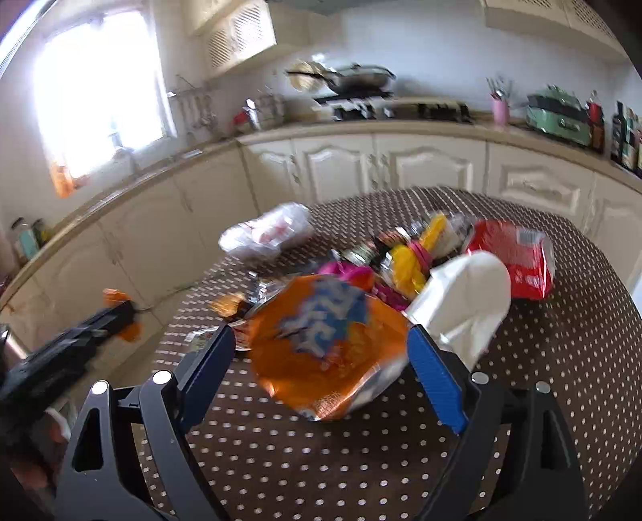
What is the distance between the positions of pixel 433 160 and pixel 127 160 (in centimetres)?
164.7

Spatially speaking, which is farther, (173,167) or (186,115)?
(186,115)

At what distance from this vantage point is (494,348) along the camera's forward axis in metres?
0.146

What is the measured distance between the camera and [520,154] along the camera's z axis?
1.686 ft

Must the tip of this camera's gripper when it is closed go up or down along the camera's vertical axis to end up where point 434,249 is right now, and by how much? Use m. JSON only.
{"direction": "up", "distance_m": 0.047}

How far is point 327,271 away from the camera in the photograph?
217mm

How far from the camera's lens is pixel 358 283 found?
190 mm

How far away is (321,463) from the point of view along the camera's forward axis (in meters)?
0.110

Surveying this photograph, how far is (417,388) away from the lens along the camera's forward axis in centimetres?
14.1

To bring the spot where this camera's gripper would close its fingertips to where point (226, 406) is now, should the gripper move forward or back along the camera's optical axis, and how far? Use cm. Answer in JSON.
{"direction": "forward", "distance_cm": 2.0}

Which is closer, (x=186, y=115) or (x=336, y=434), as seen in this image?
(x=336, y=434)

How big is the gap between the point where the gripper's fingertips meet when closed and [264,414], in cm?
7.8

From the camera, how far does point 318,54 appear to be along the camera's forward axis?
1.148 metres

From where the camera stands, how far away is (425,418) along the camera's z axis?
122 millimetres

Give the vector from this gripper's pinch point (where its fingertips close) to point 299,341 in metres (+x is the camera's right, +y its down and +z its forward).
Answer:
(-0.013, 0.009, 0.007)

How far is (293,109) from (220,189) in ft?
2.680

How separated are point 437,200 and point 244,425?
1.245 feet

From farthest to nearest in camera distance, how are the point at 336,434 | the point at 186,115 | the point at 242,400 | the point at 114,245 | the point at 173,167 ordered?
the point at 186,115, the point at 173,167, the point at 114,245, the point at 242,400, the point at 336,434

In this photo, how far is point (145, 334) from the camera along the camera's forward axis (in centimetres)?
102.6

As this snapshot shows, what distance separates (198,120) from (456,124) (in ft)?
5.514

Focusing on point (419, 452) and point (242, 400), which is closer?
point (419, 452)

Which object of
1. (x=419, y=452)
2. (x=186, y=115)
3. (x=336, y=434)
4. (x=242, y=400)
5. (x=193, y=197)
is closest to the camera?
(x=419, y=452)

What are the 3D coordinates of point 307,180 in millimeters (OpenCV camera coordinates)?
(-61, -381, 1112)

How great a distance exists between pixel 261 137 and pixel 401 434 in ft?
4.203

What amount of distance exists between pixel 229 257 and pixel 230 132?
70.39 inches

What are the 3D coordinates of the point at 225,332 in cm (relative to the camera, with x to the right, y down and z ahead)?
(-4.2, 3.1, 10.1)

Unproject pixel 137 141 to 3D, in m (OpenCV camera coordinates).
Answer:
(-1.298, -0.857, 1.242)
